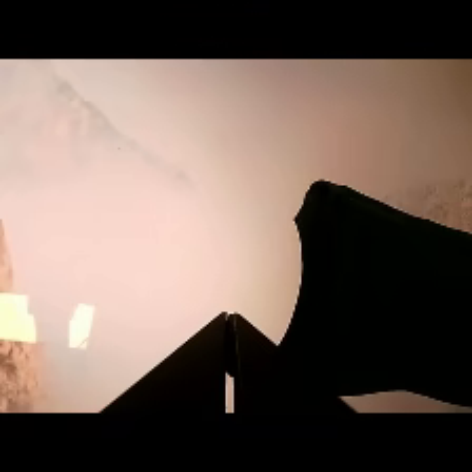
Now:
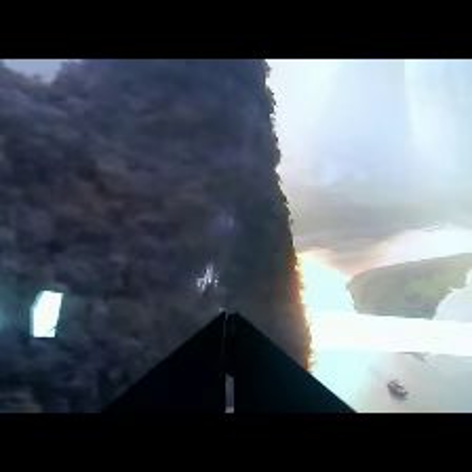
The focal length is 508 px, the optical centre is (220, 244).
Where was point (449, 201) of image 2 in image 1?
out of view
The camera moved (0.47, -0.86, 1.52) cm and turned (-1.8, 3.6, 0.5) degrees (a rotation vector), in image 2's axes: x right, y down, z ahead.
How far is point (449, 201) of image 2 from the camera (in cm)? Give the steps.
In image 1: out of view, so can't triangulate
Depth ≈ 54.8 cm
